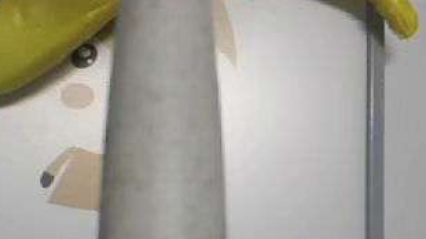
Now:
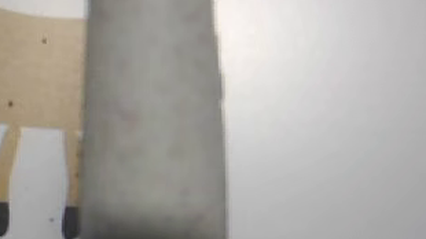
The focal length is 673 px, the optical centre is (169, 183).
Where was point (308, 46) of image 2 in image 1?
[251, 170]
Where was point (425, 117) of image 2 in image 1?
[308, 203]
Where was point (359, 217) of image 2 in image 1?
out of view
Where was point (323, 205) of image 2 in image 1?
out of view
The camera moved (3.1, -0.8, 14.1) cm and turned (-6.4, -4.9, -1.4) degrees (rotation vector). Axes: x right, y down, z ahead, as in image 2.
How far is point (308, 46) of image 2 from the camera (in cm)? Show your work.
Match in image 1: (251, 170)
Lens distortion: small
Without the rotation = (251, 170) rotated by (6.4, 4.9, 1.4) degrees = (312, 96)
Parallax in y = 96 - 46 = 50 px
Pixels from centre = 96 - 183 = -87 px
Depth = (focal length * move down - pixels from centre * move ahead) / parallax = (673 * (-0.8) - (-87) * 14.1) / 50 = (-538.4 - (-1226.7)) / 50 = 688.3 / 50 = 13.8 cm
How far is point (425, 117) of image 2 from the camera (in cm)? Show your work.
Match in image 1: (308, 203)
Lens distortion: small
Without the rotation = (308, 203) rotated by (6.4, 4.9, 1.4) degrees = (370, 131)
Parallax in x = 370 - 425 = -55 px
Pixels from centre = 370 - 169 = 201 px
Depth = (focal length * move right - pixels from centre * move ahead) / parallax = (673 * 3.1 - 201 * 14.1) / (-55) = (2086.3 - 2834.1) / (-55) = -747.8 / (-55) = 13.6 cm
